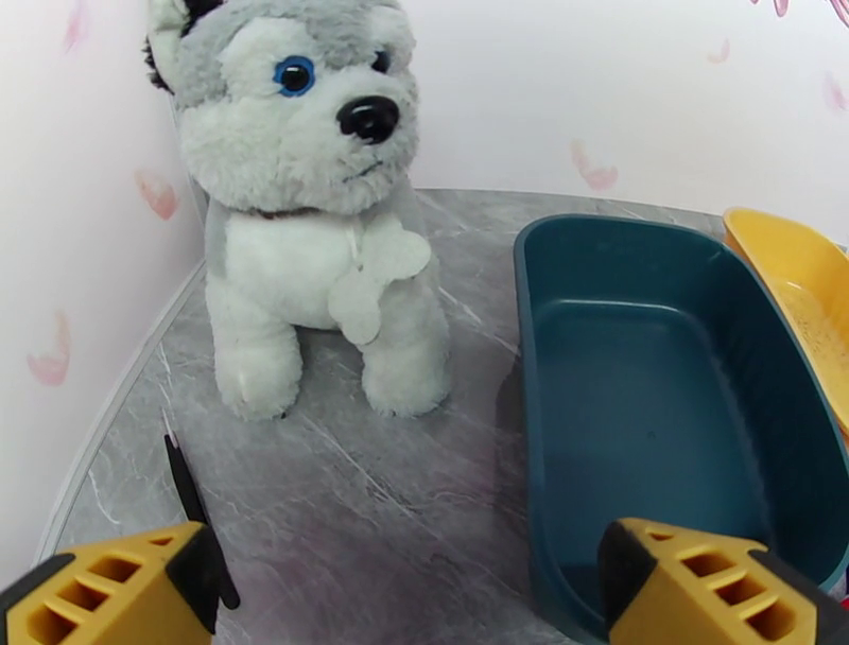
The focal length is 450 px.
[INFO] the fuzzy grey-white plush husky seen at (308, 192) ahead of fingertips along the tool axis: 96 mm
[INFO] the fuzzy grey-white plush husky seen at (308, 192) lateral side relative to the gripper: left
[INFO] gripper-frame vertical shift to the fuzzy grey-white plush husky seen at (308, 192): up by 60 mm
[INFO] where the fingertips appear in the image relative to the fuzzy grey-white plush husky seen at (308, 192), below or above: below
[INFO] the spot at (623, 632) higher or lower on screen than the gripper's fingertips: lower
